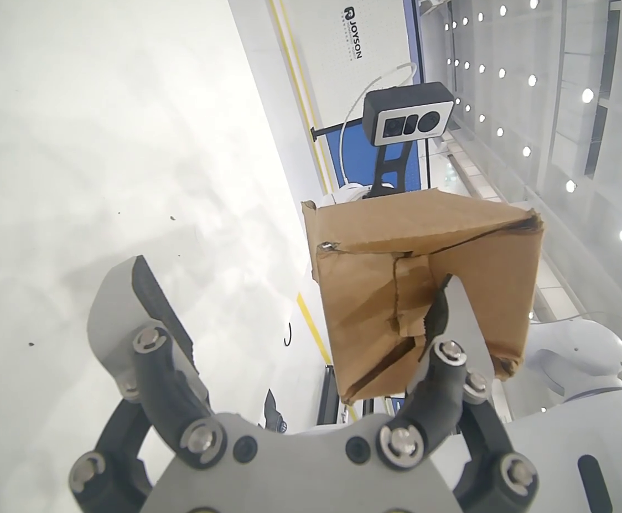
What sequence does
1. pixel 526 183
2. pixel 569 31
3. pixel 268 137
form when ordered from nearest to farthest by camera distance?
pixel 268 137 < pixel 569 31 < pixel 526 183

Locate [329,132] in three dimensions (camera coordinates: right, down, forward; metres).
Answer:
(0.200, -1.339, 2.878)

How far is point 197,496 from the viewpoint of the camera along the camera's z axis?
1.79 inches

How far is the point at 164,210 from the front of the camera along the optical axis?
0.283 metres

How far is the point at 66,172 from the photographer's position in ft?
0.633

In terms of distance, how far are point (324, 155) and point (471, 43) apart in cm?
605.3

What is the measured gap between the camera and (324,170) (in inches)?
125.00

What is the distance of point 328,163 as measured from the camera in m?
3.157

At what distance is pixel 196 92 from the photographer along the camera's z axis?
34.9 centimetres

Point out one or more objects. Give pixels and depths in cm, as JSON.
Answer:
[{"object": "carton", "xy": [426, 293], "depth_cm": 12.3}]

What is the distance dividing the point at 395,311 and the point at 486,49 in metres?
8.250

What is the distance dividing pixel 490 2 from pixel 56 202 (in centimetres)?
822.0

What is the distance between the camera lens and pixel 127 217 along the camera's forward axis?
240 millimetres

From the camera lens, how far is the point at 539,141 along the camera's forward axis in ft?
16.409

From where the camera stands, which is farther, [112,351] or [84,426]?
[84,426]

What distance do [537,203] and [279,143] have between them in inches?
231.34

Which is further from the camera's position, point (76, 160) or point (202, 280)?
point (202, 280)

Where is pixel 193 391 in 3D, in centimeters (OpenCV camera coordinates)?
(-3.1, 3.6, 6.8)
